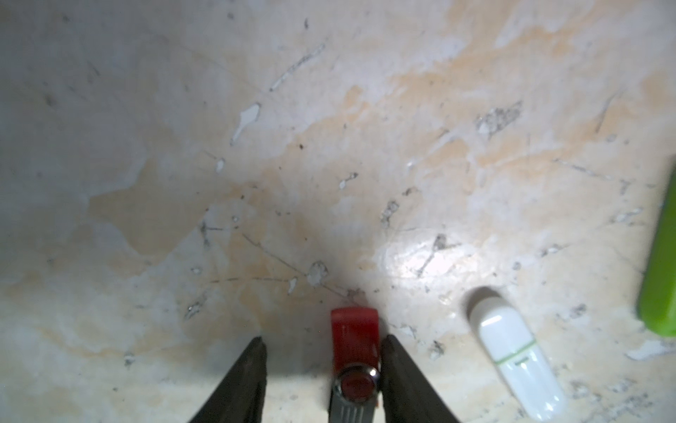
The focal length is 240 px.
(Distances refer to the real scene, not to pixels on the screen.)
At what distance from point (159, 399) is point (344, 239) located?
0.319 ft

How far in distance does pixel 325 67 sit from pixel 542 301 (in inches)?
4.02

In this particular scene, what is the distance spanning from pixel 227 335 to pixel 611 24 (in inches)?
5.68

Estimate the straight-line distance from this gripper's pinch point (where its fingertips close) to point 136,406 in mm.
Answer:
82

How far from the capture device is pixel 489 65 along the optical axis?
0.065 metres

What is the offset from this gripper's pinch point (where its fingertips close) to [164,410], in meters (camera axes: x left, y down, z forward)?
(0.067, 0.025, 0.000)

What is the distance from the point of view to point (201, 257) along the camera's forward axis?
80 millimetres

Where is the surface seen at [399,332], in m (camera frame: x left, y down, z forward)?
(-0.025, 0.040, 0.085)

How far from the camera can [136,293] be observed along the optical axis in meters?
0.083

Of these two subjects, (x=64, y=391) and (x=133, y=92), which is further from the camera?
(x=64, y=391)

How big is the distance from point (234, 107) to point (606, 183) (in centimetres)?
11.4

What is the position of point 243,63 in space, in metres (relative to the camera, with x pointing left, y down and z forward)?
(0.024, -0.039, 0.066)

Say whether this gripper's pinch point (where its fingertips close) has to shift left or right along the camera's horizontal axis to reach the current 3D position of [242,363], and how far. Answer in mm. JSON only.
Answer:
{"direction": "left", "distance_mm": 29}

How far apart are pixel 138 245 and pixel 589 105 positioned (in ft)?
0.472

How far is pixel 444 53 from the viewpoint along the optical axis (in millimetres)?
65

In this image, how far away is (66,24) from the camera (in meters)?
0.064

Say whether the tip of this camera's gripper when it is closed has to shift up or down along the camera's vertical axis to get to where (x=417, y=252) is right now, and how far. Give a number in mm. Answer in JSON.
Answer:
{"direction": "up", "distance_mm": 38}

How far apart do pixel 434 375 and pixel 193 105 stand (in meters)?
0.120

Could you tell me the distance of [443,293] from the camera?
8.2 centimetres

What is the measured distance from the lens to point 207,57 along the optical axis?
0.066 meters

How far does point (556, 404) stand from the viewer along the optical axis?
85mm

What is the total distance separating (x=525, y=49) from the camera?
0.064 metres

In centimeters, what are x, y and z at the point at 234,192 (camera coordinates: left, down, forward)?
(3.0, -0.6, 7.5)

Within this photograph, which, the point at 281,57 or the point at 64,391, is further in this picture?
the point at 64,391
